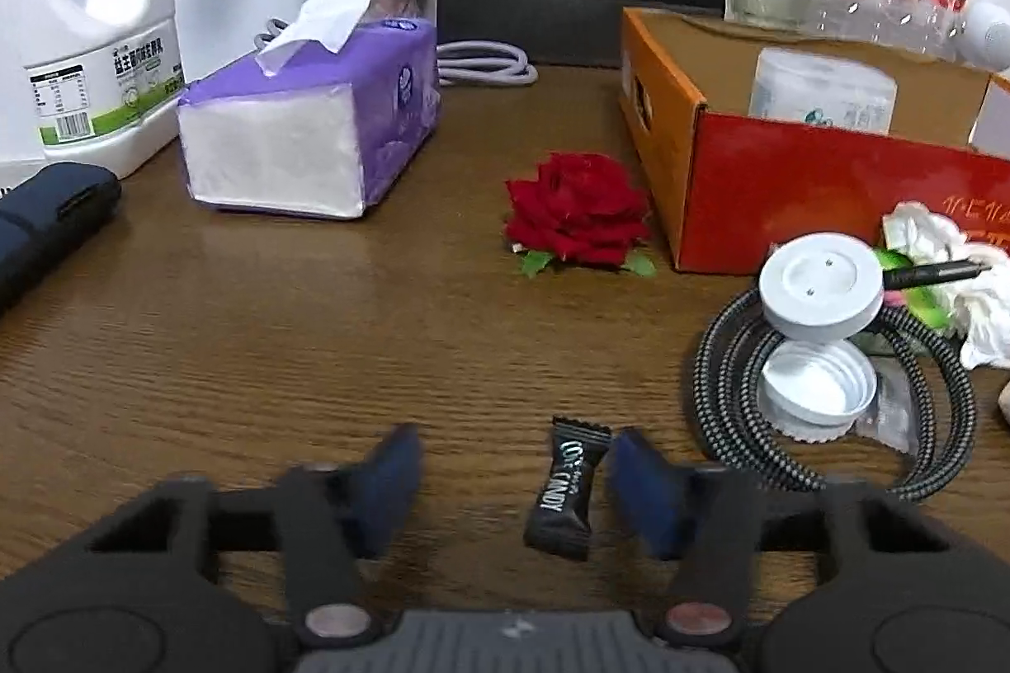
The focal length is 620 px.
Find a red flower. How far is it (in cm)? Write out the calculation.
Pixel: (580, 211)
Opposite edges: (514, 208), (648, 211)
Size in pixels = √((648 - 514)² + (211 - 208)²) = 134 px
True size ≈ 5.5 cm
Distance from the camera = focal length × true size / size in pixels = 620 × 5.5 / 134 = 25.4 cm
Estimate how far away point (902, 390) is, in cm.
17.9
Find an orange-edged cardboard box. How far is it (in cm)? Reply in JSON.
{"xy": [740, 185], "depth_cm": 21.7}
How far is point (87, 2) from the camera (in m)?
0.29
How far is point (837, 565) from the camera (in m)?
0.07
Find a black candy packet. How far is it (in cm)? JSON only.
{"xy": [557, 528], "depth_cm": 14.6}
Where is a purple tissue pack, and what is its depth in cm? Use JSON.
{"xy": [318, 137], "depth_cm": 25.5}
